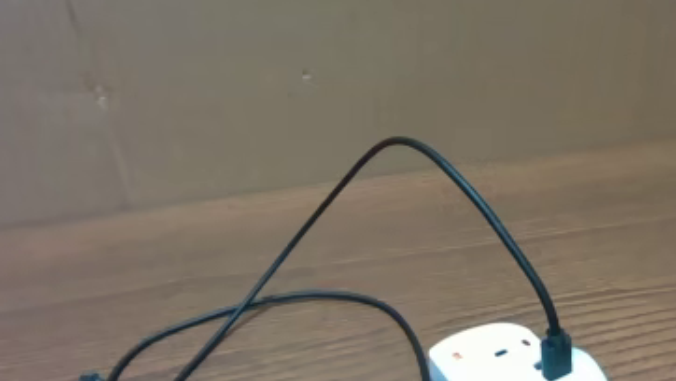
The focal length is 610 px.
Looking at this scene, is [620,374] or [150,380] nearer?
[620,374]

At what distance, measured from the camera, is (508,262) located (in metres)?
0.456

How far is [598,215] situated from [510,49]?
0.645 ft

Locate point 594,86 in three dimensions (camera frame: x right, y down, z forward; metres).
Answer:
(0.273, -0.111, 0.611)

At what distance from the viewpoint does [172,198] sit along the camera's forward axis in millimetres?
645

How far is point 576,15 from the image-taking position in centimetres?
58.1

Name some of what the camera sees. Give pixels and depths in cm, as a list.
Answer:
- small black adapter (553, 357): 25.9 cm

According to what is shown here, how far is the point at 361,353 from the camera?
1.269 feet

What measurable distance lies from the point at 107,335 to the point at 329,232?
189mm

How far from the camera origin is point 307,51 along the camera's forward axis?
591mm

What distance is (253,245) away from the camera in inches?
21.23

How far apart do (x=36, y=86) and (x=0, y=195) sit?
117mm

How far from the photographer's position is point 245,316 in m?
0.444

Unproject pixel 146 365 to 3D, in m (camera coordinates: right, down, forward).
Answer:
(-0.120, 0.112, 0.410)

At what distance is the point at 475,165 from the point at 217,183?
267 mm

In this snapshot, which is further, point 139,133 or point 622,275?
point 139,133

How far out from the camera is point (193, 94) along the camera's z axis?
1.984ft

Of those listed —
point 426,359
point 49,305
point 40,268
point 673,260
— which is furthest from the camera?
point 40,268
